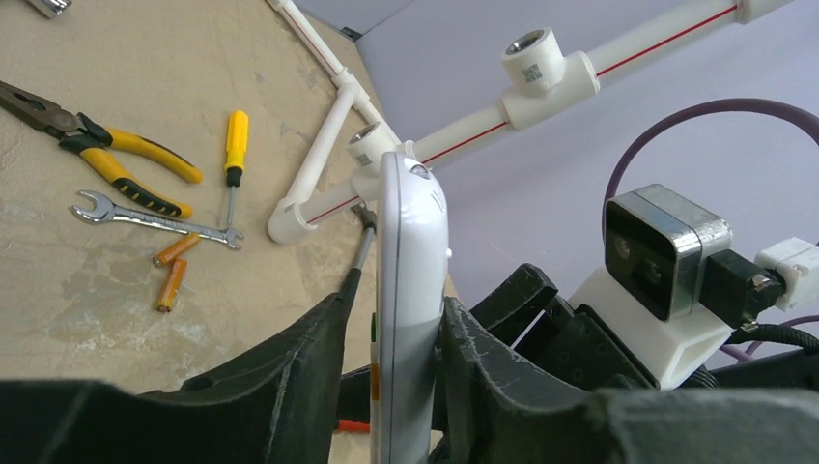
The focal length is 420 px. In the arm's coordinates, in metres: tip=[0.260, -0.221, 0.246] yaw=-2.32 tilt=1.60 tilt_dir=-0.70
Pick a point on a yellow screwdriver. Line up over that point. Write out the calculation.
Yellow screwdriver: at (240, 123)
Spot straight below the gripper: (85, 438)
Gap right in the picture ≈ -0.020 m, after correcting for the viewing angle (in raw pixels, the point is right of the landing spot)
Gap up in the picture ≈ 0.306 m
Picture right, in the arm's axes = (cos(yaw), sin(yaw)) = (cos(-2.32), sin(-2.32)) = (-0.681, -0.732)
Picture up, in the arm's axes = (-sin(yaw), cos(yaw)) = (0.732, -0.681)
Move = gap right × picture right + gap up × picture up = -0.020 × (-0.681, -0.732) + 0.306 × (0.732, -0.681) = (0.238, -0.194) m
Target = tip + move = (0.260, -0.221) + (0.238, -0.194) = (0.498, -0.415) m
Distance to move = √(0.238² + (-0.194)²) = 0.307 m
Lined up before moving (within 0.02 m)? 0.307 ≥ 0.02, so no
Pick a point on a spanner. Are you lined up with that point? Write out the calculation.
Spanner: at (106, 213)
Spot straight below the gripper: (85, 438)
Gap right in the picture ≈ -0.063 m, after correcting for the viewing angle (in raw pixels, the point is right of the landing spot)
Gap up in the picture ≈ 0.135 m
Picture right, in the arm's axes = (cos(yaw), sin(yaw)) = (cos(-2.32), sin(-2.32)) = (-0.681, -0.732)
Picture up, in the arm's axes = (-sin(yaw), cos(yaw)) = (0.732, -0.681)
Move = gap right × picture right + gap up × picture up = -0.063 × (-0.681, -0.732) + 0.135 × (0.732, -0.681) = (0.142, -0.046) m
Target = tip + move = (0.260, -0.221) + (0.142, -0.046) = (0.402, -0.267) m
Distance to move = √(0.142² + (-0.046)²) = 0.149 m
Lined up (within 0.02 m)? 0.149 ≥ 0.02, so no
